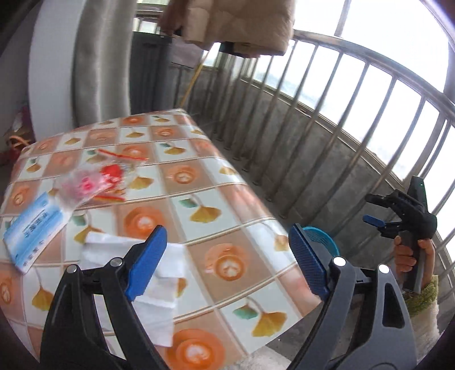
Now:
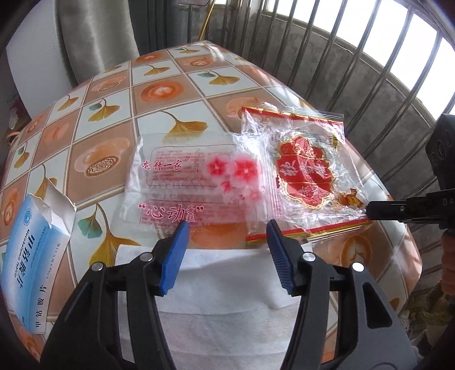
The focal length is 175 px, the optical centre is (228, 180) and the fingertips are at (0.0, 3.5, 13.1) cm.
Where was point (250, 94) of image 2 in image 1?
[187, 162]
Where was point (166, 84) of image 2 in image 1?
[138, 148]
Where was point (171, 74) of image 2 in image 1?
[143, 140]
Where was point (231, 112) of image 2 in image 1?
[170, 175]
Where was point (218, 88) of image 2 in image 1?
[169, 157]
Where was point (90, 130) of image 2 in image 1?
[87, 167]
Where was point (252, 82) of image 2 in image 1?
[193, 154]
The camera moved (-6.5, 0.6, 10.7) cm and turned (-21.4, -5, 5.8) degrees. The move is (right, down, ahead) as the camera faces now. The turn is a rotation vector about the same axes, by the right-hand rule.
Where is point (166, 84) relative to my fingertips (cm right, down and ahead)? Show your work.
Same point in image 1: (138, 148)
Lens distortion: too large to triangulate
Depth ≈ 22.7 cm
Right of the camera ≈ -9.5 cm
Down from the camera ≈ -14.8 cm
From the fingertips = (right, down, depth) - fingertips = (-9.5, -14.8, 22.7) - (0.0, 3.5, 13.1) = (-9.5, -18.3, 9.6) cm
If I closed now, would that point be between the fingertips? no
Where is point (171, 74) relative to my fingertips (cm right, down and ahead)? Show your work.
Same point in image 1: (143, 140)
Lens distortion: too large to triangulate
Depth ≈ 24.4 cm
Right of the camera ≈ -9.7 cm
Down from the camera ≈ -17.9 cm
From the fingertips = (right, down, depth) - fingertips = (-9.7, -17.9, 24.4) - (0.0, 3.5, 13.1) = (-9.7, -21.4, 11.3) cm
If I closed now, would that point be between the fingertips? no
